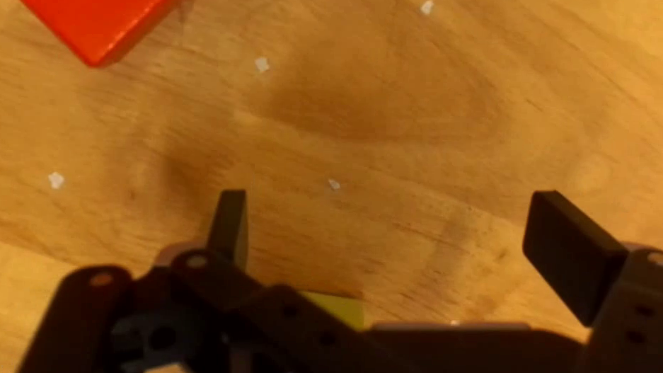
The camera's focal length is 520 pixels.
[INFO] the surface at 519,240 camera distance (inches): 8.3
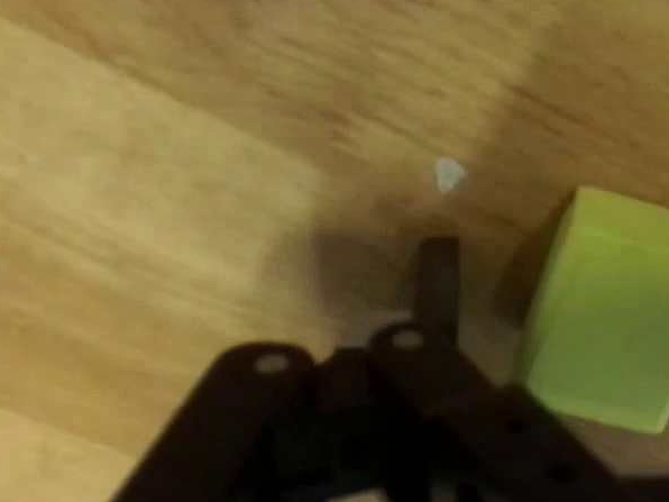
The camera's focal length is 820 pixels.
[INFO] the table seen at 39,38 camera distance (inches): 6.2
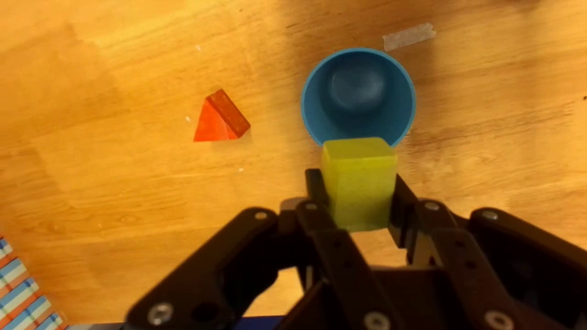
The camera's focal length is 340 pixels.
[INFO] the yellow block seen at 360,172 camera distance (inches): 5.3
